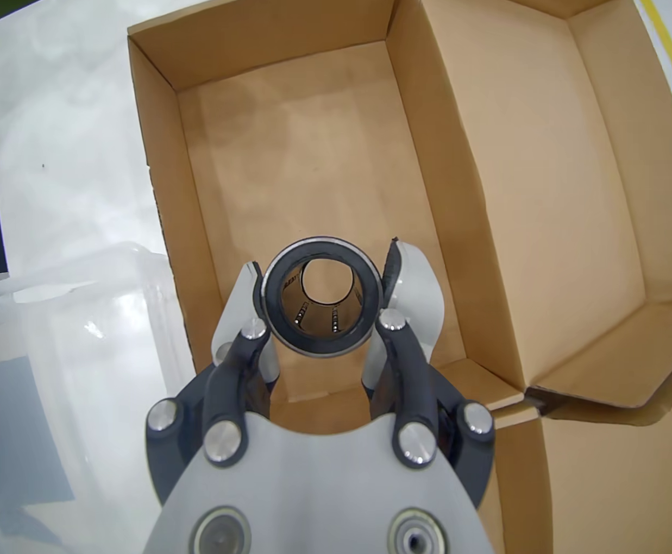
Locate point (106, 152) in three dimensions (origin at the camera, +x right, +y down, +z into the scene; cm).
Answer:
(-22.3, -12.0, 22.9)

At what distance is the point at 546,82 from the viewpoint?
0.642 ft

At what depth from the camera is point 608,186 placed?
0.217 metres

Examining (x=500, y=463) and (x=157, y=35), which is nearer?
(x=157, y=35)

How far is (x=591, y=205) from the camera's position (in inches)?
8.09

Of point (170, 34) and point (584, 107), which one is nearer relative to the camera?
point (170, 34)

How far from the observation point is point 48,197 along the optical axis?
0.231 metres

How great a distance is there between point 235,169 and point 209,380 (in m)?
0.206

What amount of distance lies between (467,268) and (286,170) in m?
0.176

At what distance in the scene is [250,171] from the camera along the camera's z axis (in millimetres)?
227

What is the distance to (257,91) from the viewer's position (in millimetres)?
223

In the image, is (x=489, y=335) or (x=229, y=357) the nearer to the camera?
(x=229, y=357)

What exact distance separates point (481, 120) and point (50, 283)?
1.330ft

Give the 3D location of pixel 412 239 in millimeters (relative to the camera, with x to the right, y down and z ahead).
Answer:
(67, -34, 231)

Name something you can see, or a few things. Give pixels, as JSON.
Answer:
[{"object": "dark cylindrical bearing", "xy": [322, 295]}]

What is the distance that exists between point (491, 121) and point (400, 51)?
0.105 m

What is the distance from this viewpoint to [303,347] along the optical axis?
0.351 ft

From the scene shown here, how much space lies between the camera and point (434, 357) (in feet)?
0.776
